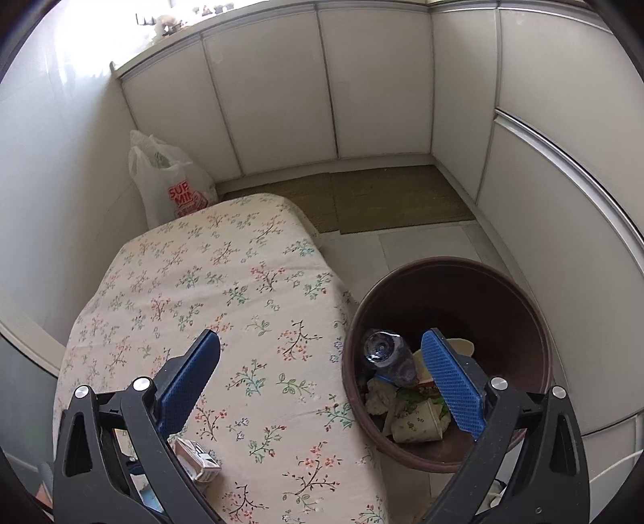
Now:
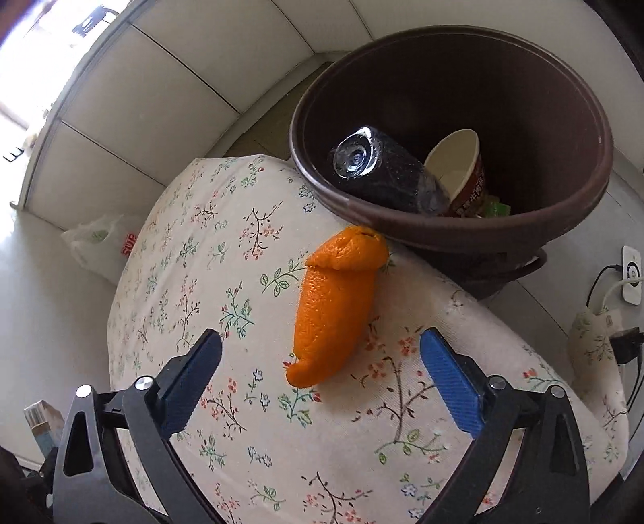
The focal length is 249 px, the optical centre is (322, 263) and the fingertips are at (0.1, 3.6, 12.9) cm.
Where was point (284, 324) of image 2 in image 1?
[278, 411]
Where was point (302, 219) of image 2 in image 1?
[326, 364]
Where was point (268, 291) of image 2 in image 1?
[280, 386]
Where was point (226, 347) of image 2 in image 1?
[232, 392]
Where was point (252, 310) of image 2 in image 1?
[263, 387]
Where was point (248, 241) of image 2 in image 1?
[286, 342]
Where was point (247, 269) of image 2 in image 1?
[275, 360]
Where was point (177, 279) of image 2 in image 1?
[216, 307]
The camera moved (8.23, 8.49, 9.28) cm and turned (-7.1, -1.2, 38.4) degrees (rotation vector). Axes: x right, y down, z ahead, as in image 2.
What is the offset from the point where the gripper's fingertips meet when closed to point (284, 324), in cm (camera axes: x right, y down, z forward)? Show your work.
In image 1: (278, 411)
Lens distortion: too large to triangulate
Depth by eye ≈ 15.9 cm
Right of the camera ≈ -2.5 cm
Down from the camera ≈ 4.1 cm
From the fingertips = (right, down, depth) − fingertips = (-2.5, 4.1, 15.9) − (0.1, 3.6, 12.9) = (-2.6, 0.5, 3.0) cm
Would closing now pinch that exact spot? no
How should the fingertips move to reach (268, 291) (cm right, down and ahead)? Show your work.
In image 1: (280, 386)
Lens distortion: too large to triangulate
Depth by eye ≈ 17.5 cm
Right of the camera = (x − centre x) × depth / focal length = (268 − 322) × 17.5 / 249 = -3.8 cm
Down from the camera = (y − centre y) × depth / focal length = (291 − 263) × 17.5 / 249 = 2.0 cm
From the fingertips = (right, down, depth) − fingertips = (-3.8, 2.0, 17.5) − (0.1, 3.6, 12.9) = (-3.9, -1.6, 4.6) cm
Would closing now pinch that exact spot? no
